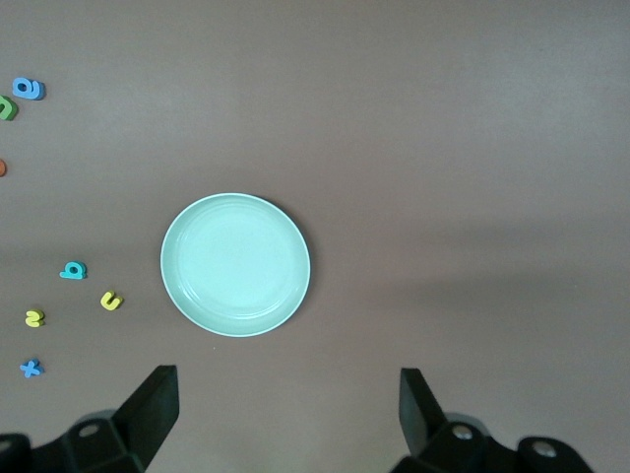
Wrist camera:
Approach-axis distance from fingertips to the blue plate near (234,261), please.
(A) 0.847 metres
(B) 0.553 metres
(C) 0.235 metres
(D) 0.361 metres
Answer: (D) 0.361 metres
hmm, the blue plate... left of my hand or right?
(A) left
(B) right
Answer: (A) left
